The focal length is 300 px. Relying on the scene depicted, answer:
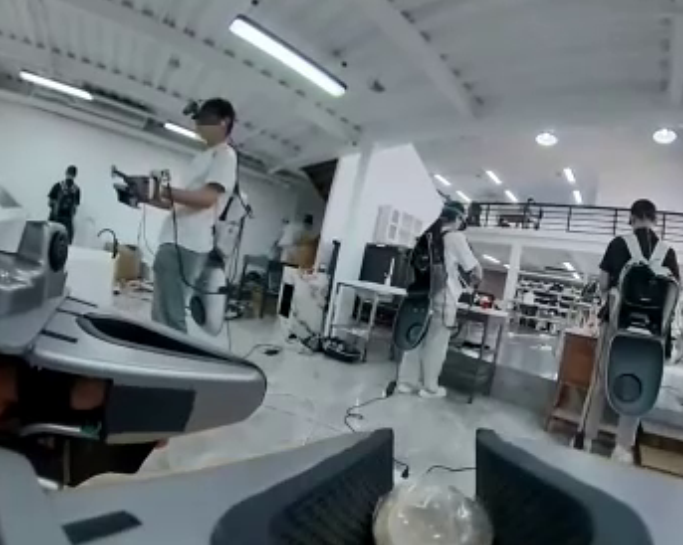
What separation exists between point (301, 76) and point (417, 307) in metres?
2.66

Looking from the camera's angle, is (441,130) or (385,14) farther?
(441,130)

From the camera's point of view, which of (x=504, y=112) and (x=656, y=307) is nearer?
(x=656, y=307)

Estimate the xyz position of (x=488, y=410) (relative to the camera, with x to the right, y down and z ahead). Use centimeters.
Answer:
(103.3, 105.3, 188.8)

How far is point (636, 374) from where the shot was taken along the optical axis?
93.2cm

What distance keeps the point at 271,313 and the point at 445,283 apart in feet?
10.55

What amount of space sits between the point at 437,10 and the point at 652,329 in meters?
2.47

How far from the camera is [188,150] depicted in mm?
4898

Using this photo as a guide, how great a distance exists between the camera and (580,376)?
139.8 centimetres

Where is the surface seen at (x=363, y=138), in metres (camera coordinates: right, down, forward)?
(0.215, -1.753, 3.760)

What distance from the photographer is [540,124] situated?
6.724 feet

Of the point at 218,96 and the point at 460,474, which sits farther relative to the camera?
the point at 218,96

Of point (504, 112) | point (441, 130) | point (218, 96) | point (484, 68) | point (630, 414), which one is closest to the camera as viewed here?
point (630, 414)

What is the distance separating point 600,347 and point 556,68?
215.1cm

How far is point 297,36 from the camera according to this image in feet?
7.61

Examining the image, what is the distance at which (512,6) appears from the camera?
4.366 ft

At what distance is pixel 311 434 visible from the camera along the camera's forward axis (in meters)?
1.47

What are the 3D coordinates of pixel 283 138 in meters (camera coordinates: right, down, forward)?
(-0.989, -2.095, 4.685)

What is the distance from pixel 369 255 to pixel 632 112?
311.9 cm

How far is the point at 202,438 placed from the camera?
1279 millimetres

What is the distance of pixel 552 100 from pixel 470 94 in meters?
0.78

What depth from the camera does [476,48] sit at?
1.83 meters

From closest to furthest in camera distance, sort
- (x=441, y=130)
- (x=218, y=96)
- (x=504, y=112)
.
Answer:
(x=504, y=112) → (x=441, y=130) → (x=218, y=96)
